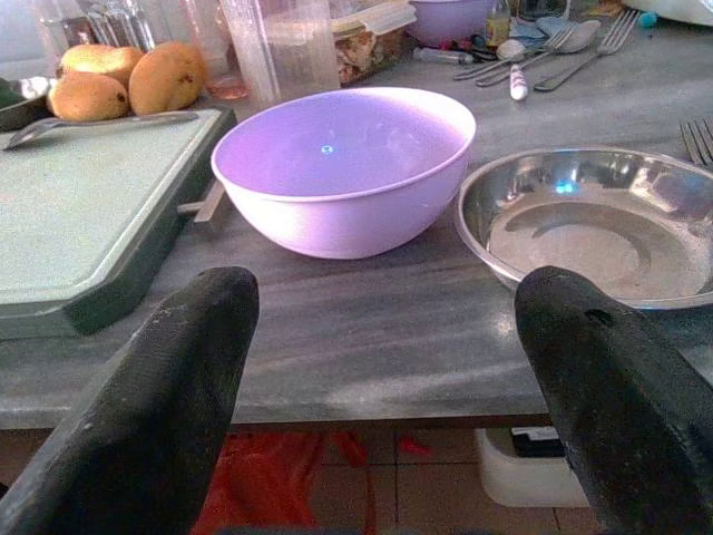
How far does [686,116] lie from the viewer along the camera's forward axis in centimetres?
34.4

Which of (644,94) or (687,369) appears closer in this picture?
(687,369)

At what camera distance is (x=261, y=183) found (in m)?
0.265

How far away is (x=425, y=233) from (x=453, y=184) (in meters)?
0.046

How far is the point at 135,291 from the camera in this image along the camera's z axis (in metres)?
0.248

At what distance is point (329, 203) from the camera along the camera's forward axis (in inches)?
7.53

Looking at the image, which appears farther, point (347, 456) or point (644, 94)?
point (347, 456)

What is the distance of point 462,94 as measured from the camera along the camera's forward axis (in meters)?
0.442

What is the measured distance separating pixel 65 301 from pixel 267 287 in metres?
0.100

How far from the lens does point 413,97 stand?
10.92 inches

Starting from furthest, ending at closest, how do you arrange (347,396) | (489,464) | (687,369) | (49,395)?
(489,464)
(49,395)
(347,396)
(687,369)

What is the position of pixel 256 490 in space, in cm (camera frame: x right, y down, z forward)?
(-10.5, 22.5, 45.4)

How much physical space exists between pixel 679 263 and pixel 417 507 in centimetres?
76.2

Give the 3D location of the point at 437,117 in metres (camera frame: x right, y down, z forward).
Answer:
(0.044, -0.087, 0.262)

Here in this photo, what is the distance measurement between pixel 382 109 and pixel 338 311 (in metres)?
0.141

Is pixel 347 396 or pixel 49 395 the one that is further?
pixel 49 395

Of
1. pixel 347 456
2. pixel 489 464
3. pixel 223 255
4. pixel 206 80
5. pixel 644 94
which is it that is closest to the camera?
pixel 223 255

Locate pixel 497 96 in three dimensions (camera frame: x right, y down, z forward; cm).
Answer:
(12.9, -16.2, 42.5)

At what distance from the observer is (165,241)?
285mm

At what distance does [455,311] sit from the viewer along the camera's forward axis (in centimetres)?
21.6

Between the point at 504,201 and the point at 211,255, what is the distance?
0.178 m

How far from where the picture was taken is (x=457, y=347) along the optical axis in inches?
7.88

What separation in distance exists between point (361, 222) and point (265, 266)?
83 mm
